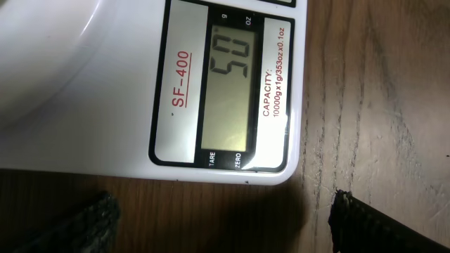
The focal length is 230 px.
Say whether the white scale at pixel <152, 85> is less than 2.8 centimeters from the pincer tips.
No
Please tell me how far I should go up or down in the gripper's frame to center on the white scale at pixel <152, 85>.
4.7 centimeters up
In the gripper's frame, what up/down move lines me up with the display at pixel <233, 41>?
6.2 centimeters up
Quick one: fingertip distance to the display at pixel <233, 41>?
7.0 centimeters
